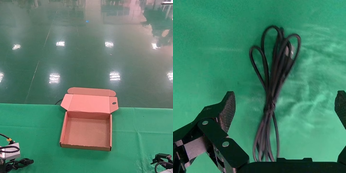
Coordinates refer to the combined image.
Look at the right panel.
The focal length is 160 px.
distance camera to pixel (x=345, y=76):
0.167 m
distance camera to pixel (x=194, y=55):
0.150 m
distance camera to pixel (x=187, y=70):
0.153 m
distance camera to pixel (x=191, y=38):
0.147 m
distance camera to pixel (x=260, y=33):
0.150 m
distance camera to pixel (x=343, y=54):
0.161 m
